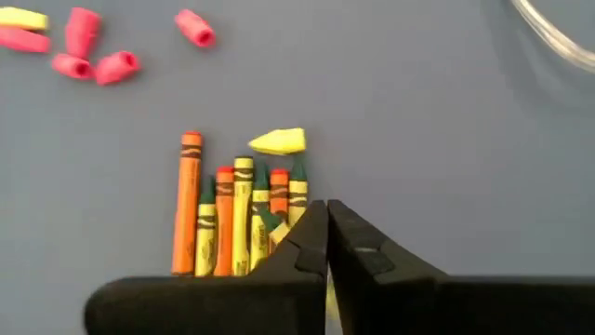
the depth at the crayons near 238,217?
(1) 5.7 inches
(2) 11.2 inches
(1) 5.7 inches

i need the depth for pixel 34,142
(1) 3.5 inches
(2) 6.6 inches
(2) 6.6 inches

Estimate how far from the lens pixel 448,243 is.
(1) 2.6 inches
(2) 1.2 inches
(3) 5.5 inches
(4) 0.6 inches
(3) 5.5 inches

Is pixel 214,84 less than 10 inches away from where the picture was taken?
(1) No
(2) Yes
(2) Yes

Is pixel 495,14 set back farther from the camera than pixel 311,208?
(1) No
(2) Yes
(2) Yes

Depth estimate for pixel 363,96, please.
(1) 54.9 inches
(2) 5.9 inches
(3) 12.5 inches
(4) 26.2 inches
(2) 5.9 inches

